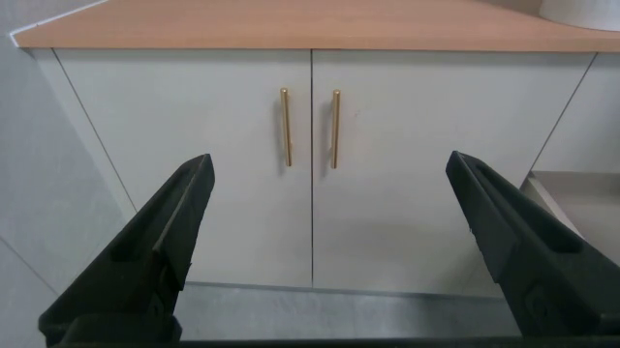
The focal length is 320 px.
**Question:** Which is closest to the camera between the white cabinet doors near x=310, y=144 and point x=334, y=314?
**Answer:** the white cabinet doors near x=310, y=144

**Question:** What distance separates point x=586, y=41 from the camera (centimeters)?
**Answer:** about 43.2 centimeters

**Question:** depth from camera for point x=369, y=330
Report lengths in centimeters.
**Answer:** about 93.8 centimeters

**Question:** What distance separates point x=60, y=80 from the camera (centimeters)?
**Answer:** about 51.3 centimeters

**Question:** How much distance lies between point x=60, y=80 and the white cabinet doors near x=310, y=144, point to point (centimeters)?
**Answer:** about 42.4 centimeters

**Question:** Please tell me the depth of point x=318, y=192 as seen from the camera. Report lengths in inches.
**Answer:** about 25.9 inches

